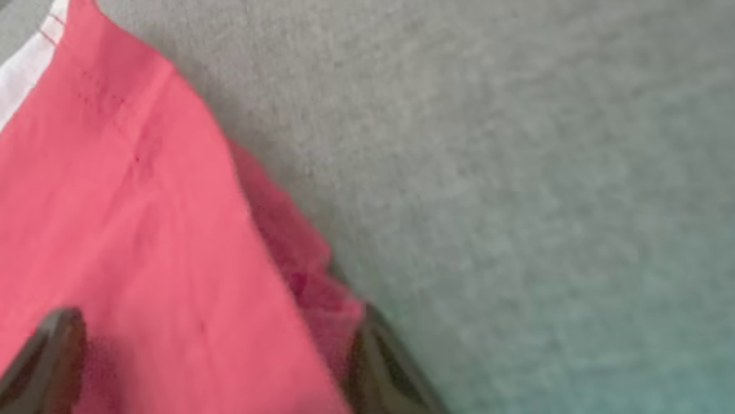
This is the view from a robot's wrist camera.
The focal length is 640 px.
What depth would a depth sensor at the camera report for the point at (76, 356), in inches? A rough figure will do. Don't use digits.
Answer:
Four inches
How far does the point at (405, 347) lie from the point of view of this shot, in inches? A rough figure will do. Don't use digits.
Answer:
Four inches
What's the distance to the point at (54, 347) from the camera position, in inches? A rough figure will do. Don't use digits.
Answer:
Three inches
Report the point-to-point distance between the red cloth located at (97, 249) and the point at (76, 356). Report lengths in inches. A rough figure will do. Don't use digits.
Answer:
One inch
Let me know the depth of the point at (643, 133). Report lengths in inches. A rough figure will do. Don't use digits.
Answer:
Four inches
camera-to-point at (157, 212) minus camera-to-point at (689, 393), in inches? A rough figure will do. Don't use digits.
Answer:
One inch
